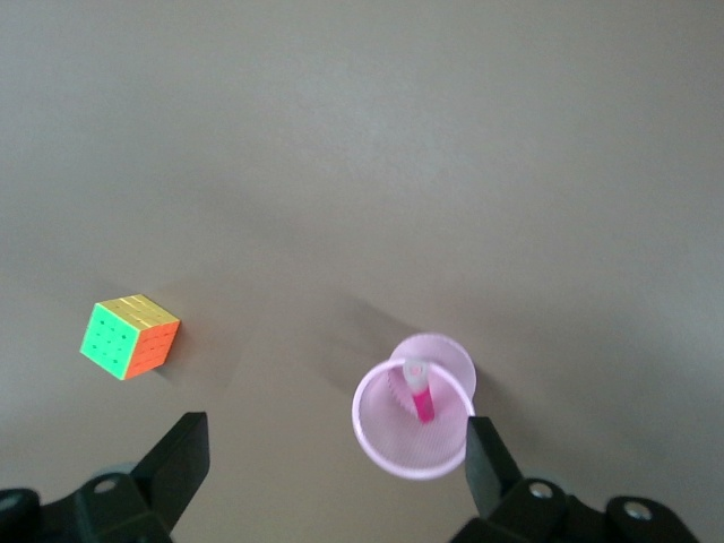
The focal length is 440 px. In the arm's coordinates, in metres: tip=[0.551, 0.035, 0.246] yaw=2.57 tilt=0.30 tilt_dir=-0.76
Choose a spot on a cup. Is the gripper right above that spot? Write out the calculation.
Cup: pixel (413, 422)
Spot straight below the gripper: (412, 358)
Offset right in the picture ≈ -0.017 m
Offset up in the picture ≈ -0.077 m
Picture right, in the arm's axes = (cos(yaw), sin(yaw)) = (cos(2.57), sin(2.57)) = (-0.841, 0.541)
Picture up, in the arm's axes = (-sin(yaw), cos(yaw)) = (-0.541, -0.841)
Move = offset right × picture right + offset up × picture up = -0.017 × (-0.841, 0.541) + (-0.077) × (-0.541, -0.841) = (0.056, 0.056) m
Goal = tip + move = (0.551, 0.035) + (0.056, 0.056) = (0.607, 0.091) m
Distance to move = √(0.056² + 0.056²) = 0.079 m
Lined up (within 0.02 m)? 0.079 ≥ 0.02, so no
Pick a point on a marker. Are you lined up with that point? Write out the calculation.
Marker: pixel (419, 394)
Spot straight below the gripper: (412, 358)
Offset right in the picture ≈ 0.001 m
Offset up in the picture ≈ -0.031 m
Picture right, in the arm's axes = (cos(yaw), sin(yaw)) = (cos(2.57), sin(2.57)) = (-0.841, 0.541)
Picture up, in the arm's axes = (-sin(yaw), cos(yaw)) = (-0.541, -0.841)
Move = offset right × picture right + offset up × picture up = 0.001 × (-0.841, 0.541) + (-0.031) × (-0.541, -0.841) = (0.016, 0.027) m
Goal = tip + move = (0.551, 0.035) + (0.016, 0.027) = (0.567, 0.062) m
Distance to move = √(0.016² + 0.027²) = 0.031 m
Lined up (within 0.02 m)? 0.031 ≥ 0.02, so no
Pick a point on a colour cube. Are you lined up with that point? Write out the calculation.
Colour cube: pixel (130, 335)
Spot straight below the gripper: (412, 358)
Offset right in the picture ≈ -0.290 m
Offset up in the picture ≈ -0.001 m
Picture right, in the arm's axes = (cos(yaw), sin(yaw)) = (cos(2.57), sin(2.57)) = (-0.841, 0.541)
Picture up, in the arm's axes = (-sin(yaw), cos(yaw)) = (-0.541, -0.841)
Move = offset right × picture right + offset up × picture up = -0.290 × (-0.841, 0.541) + (-0.001) × (-0.541, -0.841) = (0.244, -0.156) m
Goal = tip + move = (0.551, 0.035) + (0.244, -0.156) = (0.795, -0.121) m
Distance to move = √(0.244² + (-0.156)²) = 0.290 m
Lined up (within 0.02 m)? 0.290 ≥ 0.02, so no
